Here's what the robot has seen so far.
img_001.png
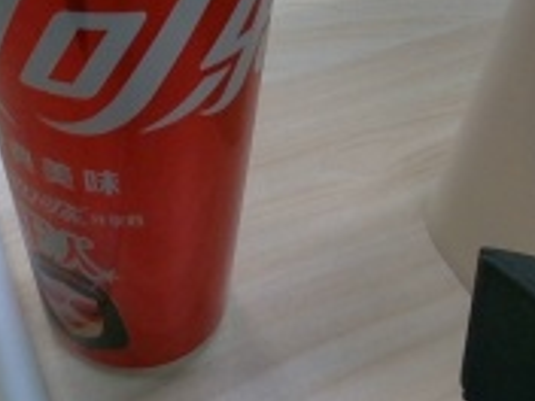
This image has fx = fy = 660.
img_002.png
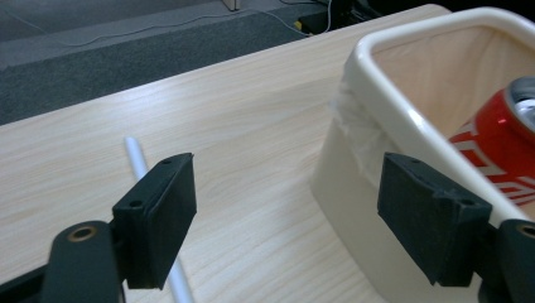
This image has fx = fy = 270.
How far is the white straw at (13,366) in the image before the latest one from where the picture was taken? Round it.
Somewhere near 18 cm.

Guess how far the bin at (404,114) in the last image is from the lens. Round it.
Estimated at 13 cm.

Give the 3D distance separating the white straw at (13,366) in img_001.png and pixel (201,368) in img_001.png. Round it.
About 5 cm apart.

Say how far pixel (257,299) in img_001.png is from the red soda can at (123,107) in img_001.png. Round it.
That's roughly 11 cm.

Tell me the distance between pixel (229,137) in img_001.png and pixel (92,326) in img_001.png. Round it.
It's about 7 cm.

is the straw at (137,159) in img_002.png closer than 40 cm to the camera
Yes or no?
Yes.

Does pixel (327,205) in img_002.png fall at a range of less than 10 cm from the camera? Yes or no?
No.

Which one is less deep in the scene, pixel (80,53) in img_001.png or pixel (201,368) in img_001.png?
Pretty sure it's pixel (80,53) in img_001.png.

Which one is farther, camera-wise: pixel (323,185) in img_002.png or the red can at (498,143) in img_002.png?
That would be pixel (323,185) in img_002.png.

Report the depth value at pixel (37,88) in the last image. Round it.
It's roughly 114 cm from the lens.

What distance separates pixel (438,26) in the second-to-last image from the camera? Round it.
It's roughly 31 cm from the lens.

